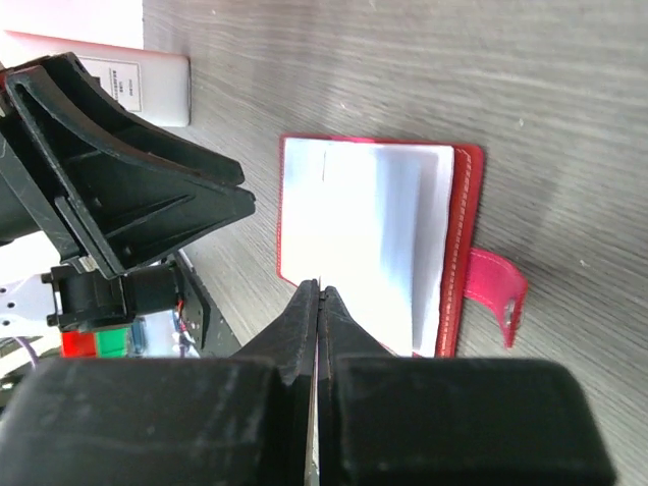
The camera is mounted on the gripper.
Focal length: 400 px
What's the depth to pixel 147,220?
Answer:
20.6 centimeters
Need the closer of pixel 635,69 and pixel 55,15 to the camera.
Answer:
pixel 635,69
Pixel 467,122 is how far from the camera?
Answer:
15.8 centimeters
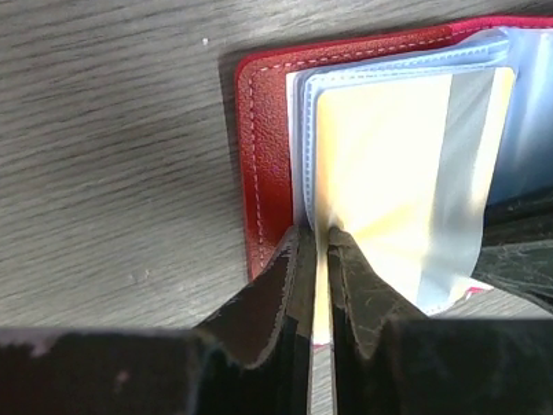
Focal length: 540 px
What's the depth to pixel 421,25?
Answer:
13.4 centimeters
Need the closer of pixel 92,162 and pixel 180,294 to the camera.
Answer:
pixel 92,162
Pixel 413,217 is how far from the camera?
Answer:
15.1 centimeters
